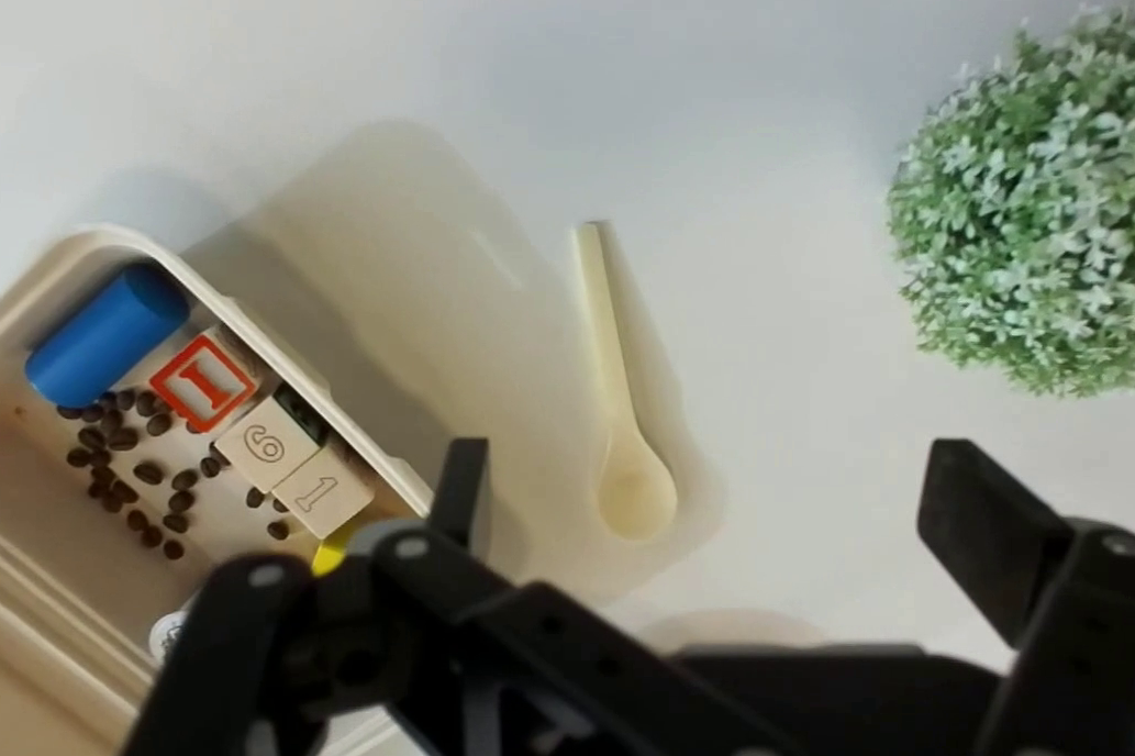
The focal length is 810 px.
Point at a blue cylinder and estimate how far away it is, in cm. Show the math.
Location: (133, 314)
Edge pixels: (80, 309), (132, 366)
Apparent size = √((132 - 80)² + (366 - 309)²) = 77 px
Actual size ≈ 2.9 cm
Depth = focal length × actual size / apparent size = 810 × 2.9 / 77 = 30.5 cm
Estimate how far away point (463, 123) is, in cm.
31.6
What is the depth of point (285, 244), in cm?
33.2
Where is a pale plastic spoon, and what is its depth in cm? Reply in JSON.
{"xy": [636, 490], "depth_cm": 37.9}
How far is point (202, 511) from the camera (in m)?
0.374
